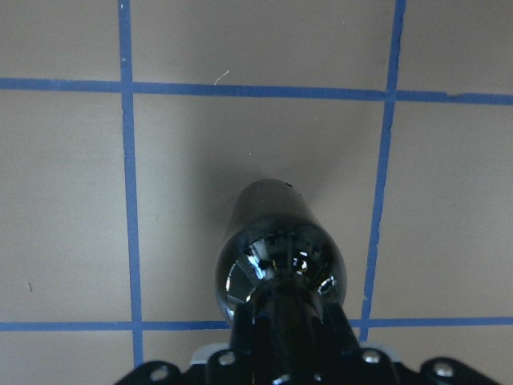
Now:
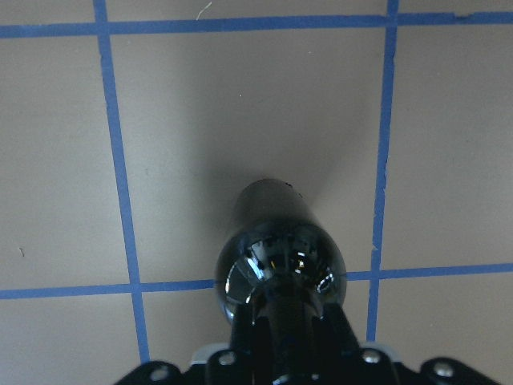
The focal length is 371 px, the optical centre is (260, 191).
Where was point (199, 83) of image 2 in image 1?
[212, 140]
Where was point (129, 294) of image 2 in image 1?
[130, 332]
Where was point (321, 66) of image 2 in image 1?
[325, 131]
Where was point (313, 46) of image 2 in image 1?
[318, 114]
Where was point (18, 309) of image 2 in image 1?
[21, 341]
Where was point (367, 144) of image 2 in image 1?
[363, 203]
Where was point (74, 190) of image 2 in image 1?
[86, 231]
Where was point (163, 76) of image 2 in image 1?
[179, 133]
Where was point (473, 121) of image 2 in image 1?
[459, 188]
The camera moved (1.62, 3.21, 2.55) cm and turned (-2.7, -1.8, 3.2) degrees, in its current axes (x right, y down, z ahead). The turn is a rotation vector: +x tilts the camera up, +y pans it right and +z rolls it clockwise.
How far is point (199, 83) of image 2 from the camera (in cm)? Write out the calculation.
In image 1: (212, 140)
Lens distortion: small
Corrected for the turn = (212, 140) rotated by (2.7, 1.8, -3.2) degrees = (220, 125)
Disparity in y = 125 - 83 = 42 px
Pixels from centre = 125 - 191 = -66 px
Depth = (focal length * move down - pixels from centre * move ahead) / disparity = (371 * 3.21 - (-66) * 2.55) / 42 = (1190.91 - (-168.3)) / 42 = 1359.21 / 42 = 32.4 cm
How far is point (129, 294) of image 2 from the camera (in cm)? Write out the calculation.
In image 1: (130, 332)
Lens distortion: small
Corrected for the turn = (130, 332) rotated by (2.7, 1.8, -3.2) degrees = (152, 318)
Disparity in y = 318 - 294 = 24 px
Pixels from centre = 318 - 191 = 127 px
Depth = (focal length * move down - pixels from centre * move ahead) / disparity = (371 * 3.21 - 127 * 2.55) / 24 = (1190.91 - 323.85) / 24 = 867.06 / 24 = 36.1 cm
